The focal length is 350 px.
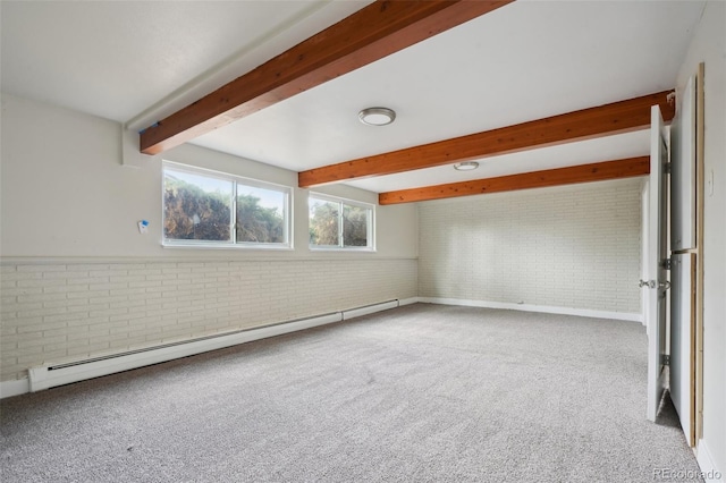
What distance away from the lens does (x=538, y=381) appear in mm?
3174

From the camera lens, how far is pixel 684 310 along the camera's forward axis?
221cm

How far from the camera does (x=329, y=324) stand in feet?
19.1

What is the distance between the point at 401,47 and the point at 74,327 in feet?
12.0

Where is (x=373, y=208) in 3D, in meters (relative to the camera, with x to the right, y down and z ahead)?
(0.23, -0.72, 7.60)

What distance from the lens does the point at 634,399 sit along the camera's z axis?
2764 mm

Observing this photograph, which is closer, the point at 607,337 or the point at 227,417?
the point at 227,417

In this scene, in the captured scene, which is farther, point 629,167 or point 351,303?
point 351,303

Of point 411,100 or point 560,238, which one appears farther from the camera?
point 560,238

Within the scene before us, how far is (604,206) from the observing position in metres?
6.52

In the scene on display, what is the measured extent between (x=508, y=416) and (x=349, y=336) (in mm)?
2787

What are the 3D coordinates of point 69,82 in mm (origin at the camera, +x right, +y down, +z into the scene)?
(-2296, -1248, 2766)

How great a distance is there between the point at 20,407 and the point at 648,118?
5.43 meters

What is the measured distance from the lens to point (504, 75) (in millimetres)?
2600

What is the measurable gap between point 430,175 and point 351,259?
2131mm

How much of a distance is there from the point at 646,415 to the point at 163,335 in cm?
440

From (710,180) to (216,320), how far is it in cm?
460

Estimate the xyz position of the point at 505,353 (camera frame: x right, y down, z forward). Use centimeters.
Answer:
(165, 130, 411)

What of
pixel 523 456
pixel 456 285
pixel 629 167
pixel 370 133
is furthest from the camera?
pixel 456 285

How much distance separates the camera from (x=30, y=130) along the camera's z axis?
3025mm

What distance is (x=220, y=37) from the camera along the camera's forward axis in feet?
7.13

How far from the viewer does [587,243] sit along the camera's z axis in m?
6.67

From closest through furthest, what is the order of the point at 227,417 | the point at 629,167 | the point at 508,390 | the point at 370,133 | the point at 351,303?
the point at 227,417 < the point at 508,390 < the point at 370,133 < the point at 629,167 < the point at 351,303
